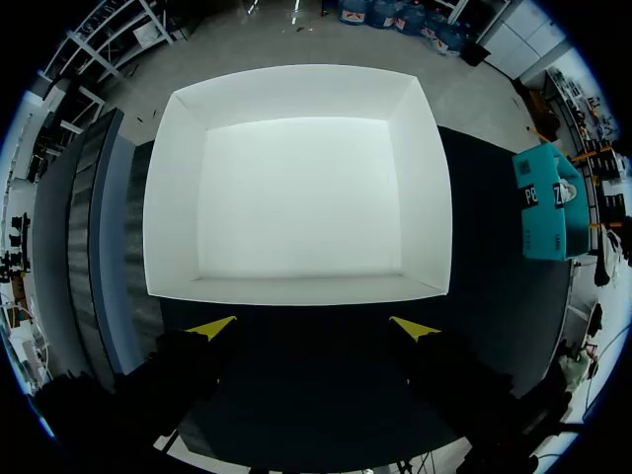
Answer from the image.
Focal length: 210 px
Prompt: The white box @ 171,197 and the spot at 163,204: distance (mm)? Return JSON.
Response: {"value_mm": 24}

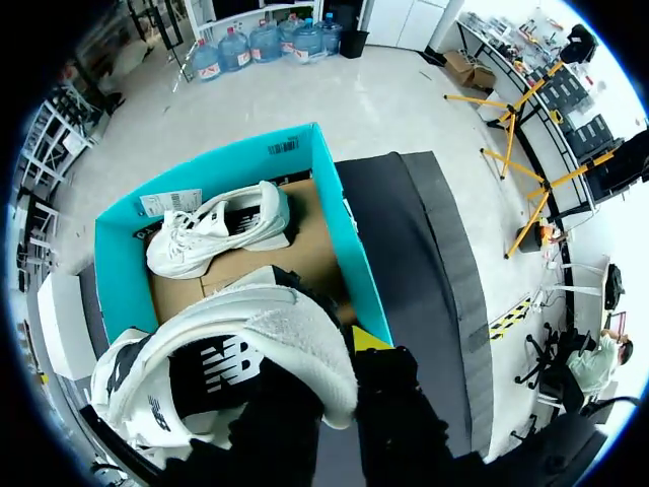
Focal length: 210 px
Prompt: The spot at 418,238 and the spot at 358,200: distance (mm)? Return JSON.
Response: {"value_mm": 136}

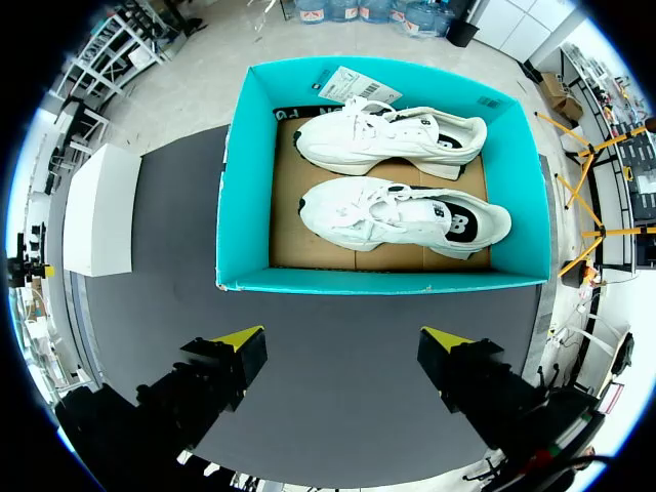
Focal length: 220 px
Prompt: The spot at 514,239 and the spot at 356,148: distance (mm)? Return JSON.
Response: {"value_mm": 281}

